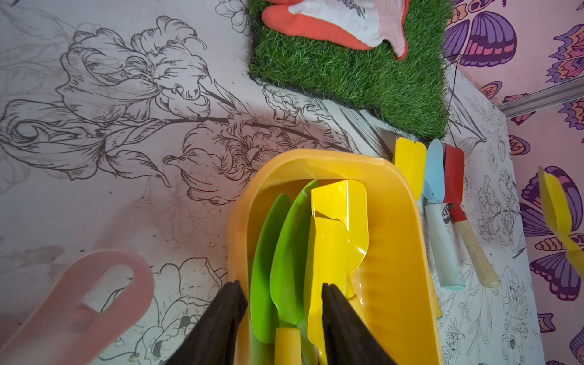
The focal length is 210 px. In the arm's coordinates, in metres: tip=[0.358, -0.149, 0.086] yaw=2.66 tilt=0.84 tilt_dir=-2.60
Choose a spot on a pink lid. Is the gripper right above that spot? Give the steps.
Pink lid: pixel (63, 310)
Spot straight below the gripper: (263, 283)
Gap right in the image: about -0.091 m
Gap up in the image: about -0.009 m
Image right, in the arm's axes = (cos(yaw), sin(yaw)) = (cos(2.66), sin(2.66)) = (-0.886, 0.463)
Image up, in the arm's axes = (-sin(yaw), cos(yaw)) = (-0.463, -0.886)
Move = gap right * image right + gap up * image up = -0.091 * (-0.886, 0.463) + (-0.009) * (-0.463, -0.886) = (0.085, -0.034) m
Target = tip + move = (0.358, -0.149) + (0.085, -0.034) = (0.443, -0.183) m
Distance to move = sqrt(0.085^2 + (-0.034)^2) = 0.092 m
Lined up (within 0.02 m)? 0.092 >= 0.02, so no
